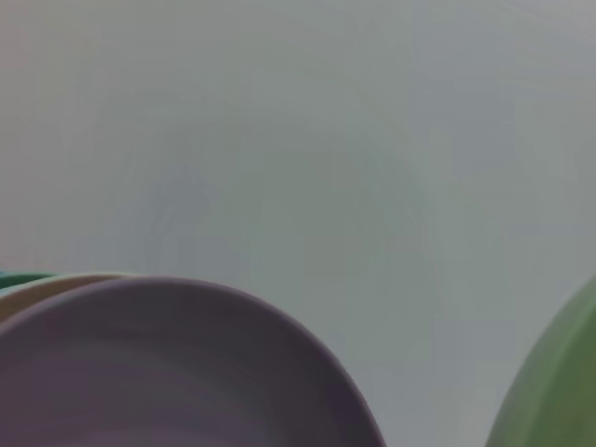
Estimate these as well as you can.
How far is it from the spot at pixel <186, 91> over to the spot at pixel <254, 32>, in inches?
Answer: Roughly 2.3 in.
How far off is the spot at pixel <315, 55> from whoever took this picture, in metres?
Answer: Roughly 0.507 m.
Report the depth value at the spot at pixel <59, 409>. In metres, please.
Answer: Roughly 0.241 m.
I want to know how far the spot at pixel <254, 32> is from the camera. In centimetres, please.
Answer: Roughly 49.3 cm.
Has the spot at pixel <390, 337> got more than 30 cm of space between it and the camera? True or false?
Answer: True.
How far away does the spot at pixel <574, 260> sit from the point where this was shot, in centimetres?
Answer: Roughly 56.0 cm.
